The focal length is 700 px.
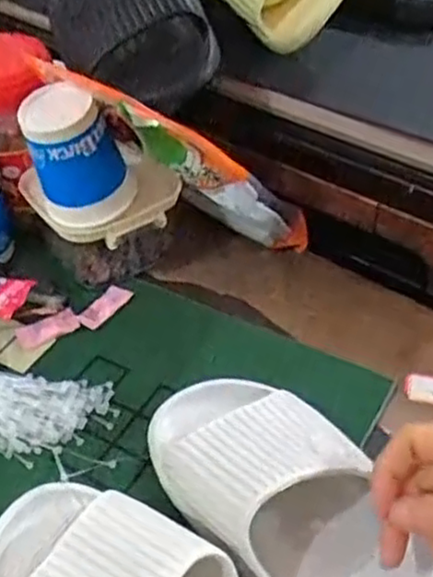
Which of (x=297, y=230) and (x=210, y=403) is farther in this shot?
(x=297, y=230)

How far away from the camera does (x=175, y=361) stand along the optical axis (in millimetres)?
508

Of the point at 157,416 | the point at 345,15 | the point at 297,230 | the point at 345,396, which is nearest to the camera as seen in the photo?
the point at 157,416

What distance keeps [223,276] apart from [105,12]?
220mm

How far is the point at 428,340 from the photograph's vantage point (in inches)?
20.04

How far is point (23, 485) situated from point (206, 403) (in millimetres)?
124

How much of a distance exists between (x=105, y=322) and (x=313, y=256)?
7.35 inches

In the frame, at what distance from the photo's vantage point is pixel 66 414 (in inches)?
17.83

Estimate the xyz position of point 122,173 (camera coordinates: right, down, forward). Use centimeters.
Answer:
(-7.1, -8.5, 52.9)

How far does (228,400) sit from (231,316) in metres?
0.109

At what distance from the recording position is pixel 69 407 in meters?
0.455

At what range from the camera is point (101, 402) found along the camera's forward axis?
1.536ft

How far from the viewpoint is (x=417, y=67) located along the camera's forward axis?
2.258ft

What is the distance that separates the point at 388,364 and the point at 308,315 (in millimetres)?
72

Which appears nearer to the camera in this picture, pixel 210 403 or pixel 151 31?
pixel 210 403

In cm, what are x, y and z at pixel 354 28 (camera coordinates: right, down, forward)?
(12.5, -23.6, 66.2)

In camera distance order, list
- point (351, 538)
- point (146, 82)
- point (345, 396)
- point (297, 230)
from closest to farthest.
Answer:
point (351, 538)
point (345, 396)
point (146, 82)
point (297, 230)

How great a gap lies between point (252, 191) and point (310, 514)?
235 mm

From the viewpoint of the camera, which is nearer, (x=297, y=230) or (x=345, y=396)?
(x=345, y=396)

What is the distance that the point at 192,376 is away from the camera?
1.648 ft

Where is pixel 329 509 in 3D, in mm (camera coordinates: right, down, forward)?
(66, 129, 401)

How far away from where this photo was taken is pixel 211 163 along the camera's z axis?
0.497 m

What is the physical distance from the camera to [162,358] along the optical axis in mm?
511
